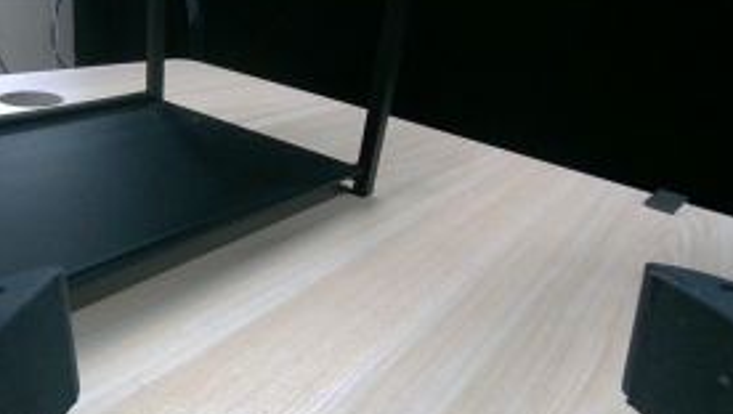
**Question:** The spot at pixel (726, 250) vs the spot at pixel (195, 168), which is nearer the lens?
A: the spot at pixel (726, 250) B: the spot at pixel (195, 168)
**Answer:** B

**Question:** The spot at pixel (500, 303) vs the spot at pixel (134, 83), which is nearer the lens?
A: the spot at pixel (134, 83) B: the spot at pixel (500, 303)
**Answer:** B

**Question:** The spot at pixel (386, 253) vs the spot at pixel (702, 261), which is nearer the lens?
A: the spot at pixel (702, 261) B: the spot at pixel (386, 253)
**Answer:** B

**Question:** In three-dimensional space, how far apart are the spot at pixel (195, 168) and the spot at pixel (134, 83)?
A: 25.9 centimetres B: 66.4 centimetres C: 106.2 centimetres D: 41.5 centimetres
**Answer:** A

